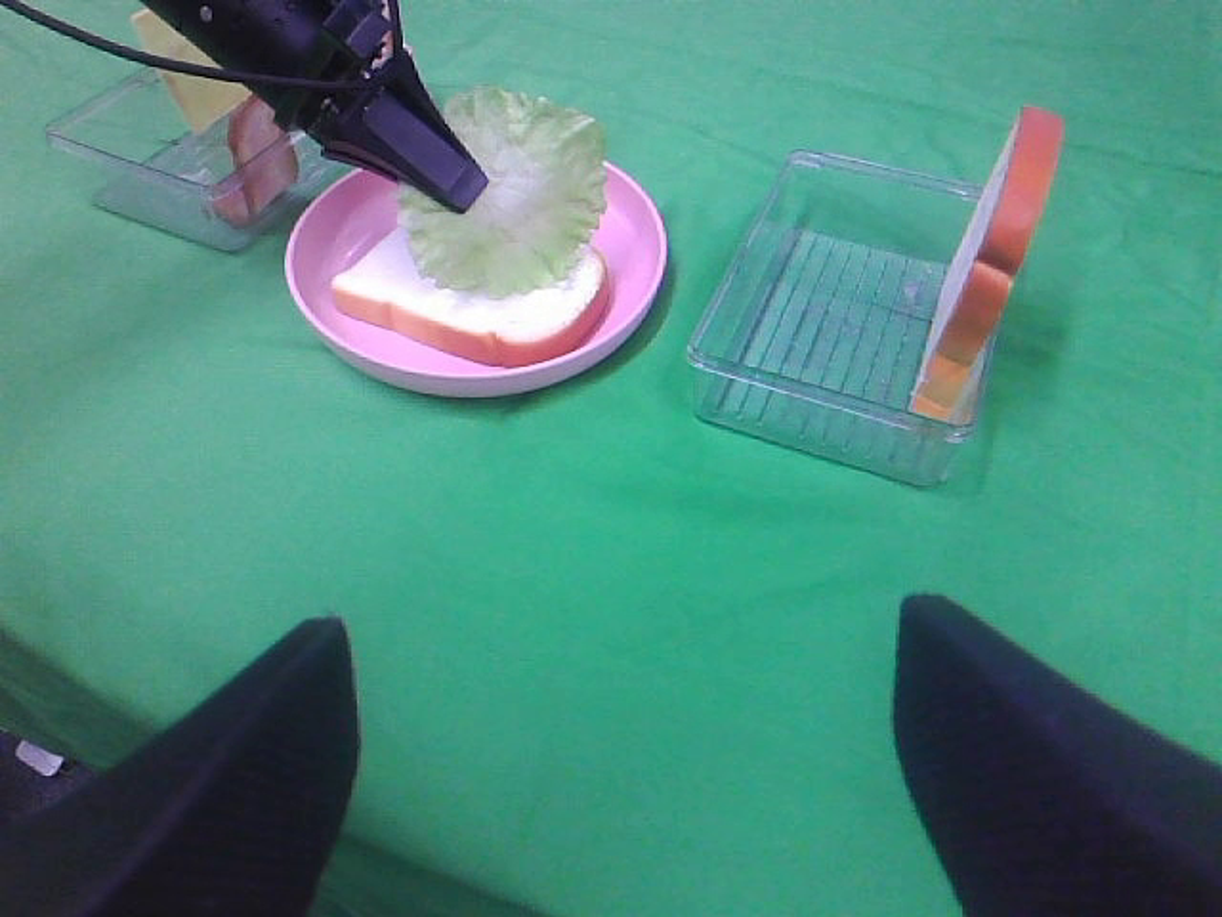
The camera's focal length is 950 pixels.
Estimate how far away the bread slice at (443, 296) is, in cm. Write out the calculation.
Real span: about 14.5 cm
Opposite edges: (332, 285), (604, 312)
Apparent span = sqrt((604 - 332)^2 + (312 - 285)^2) = 273 px
Depth = focal length * real span / apparent span = 950 * 14.5 / 273 = 50.5 cm
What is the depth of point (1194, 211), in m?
0.592
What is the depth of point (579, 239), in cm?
50.6
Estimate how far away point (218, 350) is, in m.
0.507
